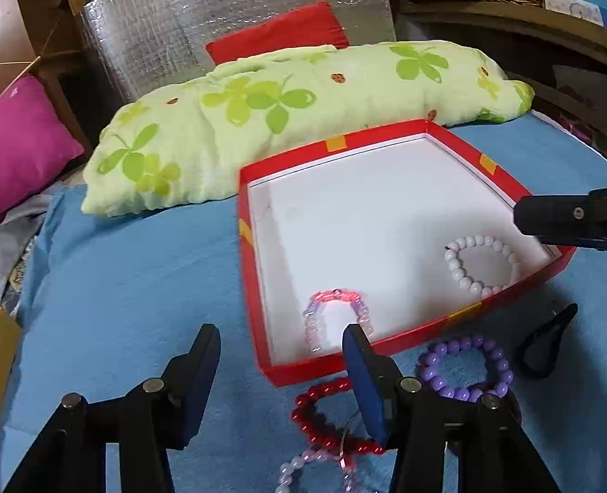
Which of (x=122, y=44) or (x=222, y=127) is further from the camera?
(x=122, y=44)

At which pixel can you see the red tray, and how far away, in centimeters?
(415,129), 35.0 centimeters

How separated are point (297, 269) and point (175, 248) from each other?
0.522ft

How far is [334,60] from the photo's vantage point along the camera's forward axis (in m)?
0.353

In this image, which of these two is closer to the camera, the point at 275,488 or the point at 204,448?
the point at 275,488

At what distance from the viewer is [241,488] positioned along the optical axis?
4.87 inches

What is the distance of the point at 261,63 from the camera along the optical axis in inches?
22.95

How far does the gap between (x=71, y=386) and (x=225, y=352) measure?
18.2cm

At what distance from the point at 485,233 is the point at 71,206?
2.139ft

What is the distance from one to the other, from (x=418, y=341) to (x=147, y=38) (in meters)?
1.039

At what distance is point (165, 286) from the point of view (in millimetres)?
265

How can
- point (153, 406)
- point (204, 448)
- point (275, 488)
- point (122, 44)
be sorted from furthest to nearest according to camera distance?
1. point (122, 44)
2. point (204, 448)
3. point (275, 488)
4. point (153, 406)

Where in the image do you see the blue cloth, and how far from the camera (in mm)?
(130, 292), 271 mm

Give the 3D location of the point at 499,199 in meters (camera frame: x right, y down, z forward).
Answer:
(0.205, -0.051, 0.245)

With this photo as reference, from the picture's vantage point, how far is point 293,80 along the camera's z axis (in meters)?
0.341

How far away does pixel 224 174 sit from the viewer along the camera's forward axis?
1.138 ft

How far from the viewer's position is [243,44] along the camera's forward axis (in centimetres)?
69.2

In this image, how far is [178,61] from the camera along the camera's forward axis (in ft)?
2.399

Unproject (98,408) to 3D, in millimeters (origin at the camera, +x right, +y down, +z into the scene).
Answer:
(-62, 50, 61)
